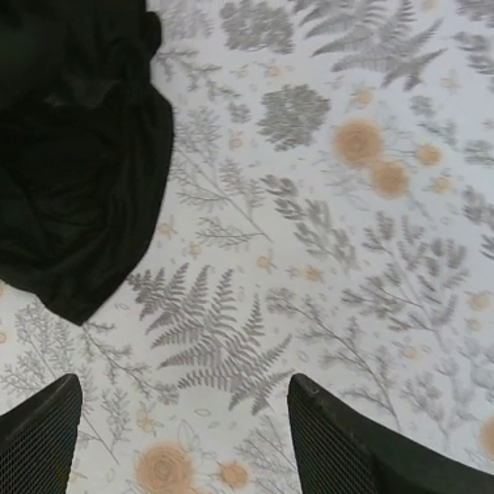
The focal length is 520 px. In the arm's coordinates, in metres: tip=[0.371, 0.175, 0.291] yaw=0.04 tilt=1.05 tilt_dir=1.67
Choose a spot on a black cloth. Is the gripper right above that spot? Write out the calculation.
Black cloth: at (13, 114)
Going straight down, the gripper lands at: (222, 401)
Gap right in the picture ≈ -0.161 m
Gap up in the picture ≈ 0.226 m
Picture right, in the arm's axes = (cos(yaw), sin(yaw)) = (cos(0.04), sin(0.04)) = (0.999, 0.040)
Picture up, in the arm's axes = (-sin(yaw), cos(yaw)) = (-0.040, 0.999)
Move = gap right × picture right + gap up × picture up = -0.161 × (0.999, 0.040) + 0.226 × (-0.040, 0.999) = (-0.170, 0.219) m
Target = tip + move = (0.371, 0.175) + (-0.170, 0.219) = (0.201, 0.394) m
Distance to move = √((-0.170)² + 0.219²) = 0.277 m
Lined up (within 0.02 m)? 0.277 ≥ 0.02, so no
